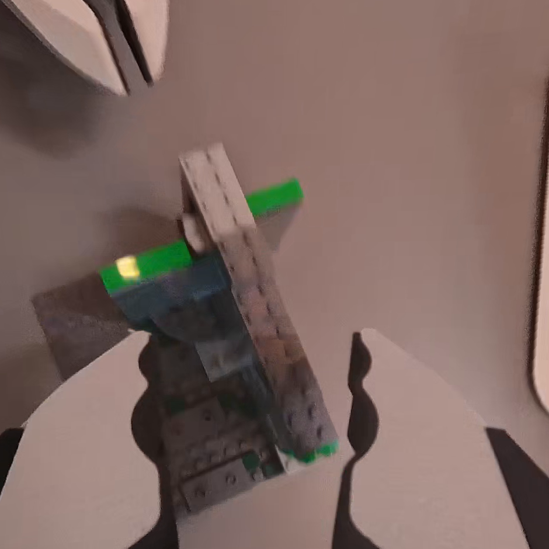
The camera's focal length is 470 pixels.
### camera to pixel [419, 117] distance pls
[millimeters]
Approximately 291 mm.

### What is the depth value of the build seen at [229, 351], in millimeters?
Approximately 227 mm.

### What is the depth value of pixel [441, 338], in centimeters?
Approximately 25.7 cm.

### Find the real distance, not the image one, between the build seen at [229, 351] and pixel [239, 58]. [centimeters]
Approximately 16.2 cm.

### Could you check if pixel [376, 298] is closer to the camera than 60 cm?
Yes.

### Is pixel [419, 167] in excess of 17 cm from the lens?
Yes.

